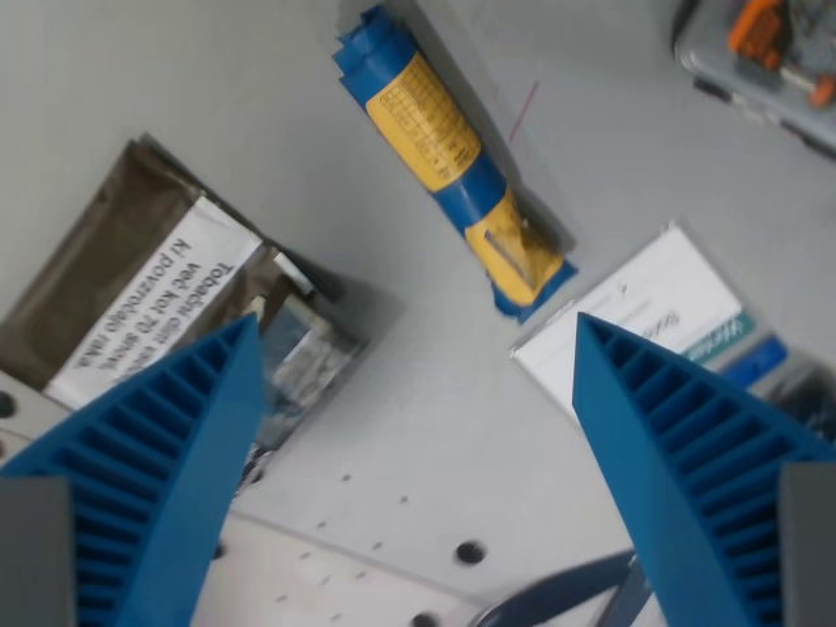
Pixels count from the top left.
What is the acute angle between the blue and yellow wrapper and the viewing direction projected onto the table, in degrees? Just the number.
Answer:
38
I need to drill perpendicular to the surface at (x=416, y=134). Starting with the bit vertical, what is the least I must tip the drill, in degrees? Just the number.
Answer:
20
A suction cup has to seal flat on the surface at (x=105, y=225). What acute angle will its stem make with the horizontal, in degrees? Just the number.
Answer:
88
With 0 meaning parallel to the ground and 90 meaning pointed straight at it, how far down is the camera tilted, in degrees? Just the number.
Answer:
66
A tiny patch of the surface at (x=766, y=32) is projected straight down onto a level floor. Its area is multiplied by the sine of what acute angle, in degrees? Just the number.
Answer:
86
